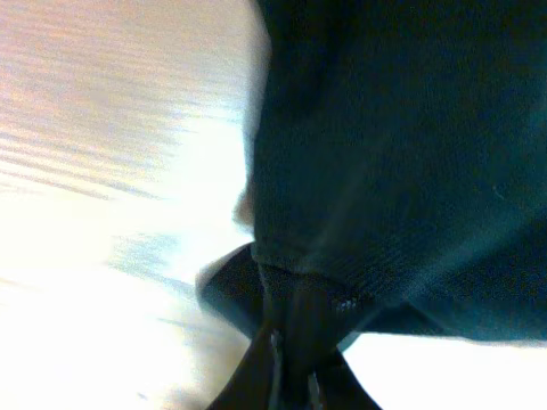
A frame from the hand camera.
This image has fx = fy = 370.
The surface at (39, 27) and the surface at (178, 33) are 6.7 centimeters apart.
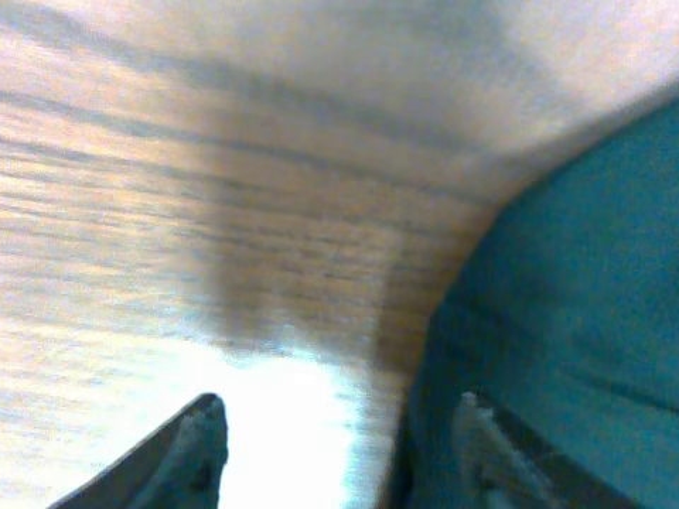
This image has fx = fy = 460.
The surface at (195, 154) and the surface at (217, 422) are 7.9 centimeters apart.
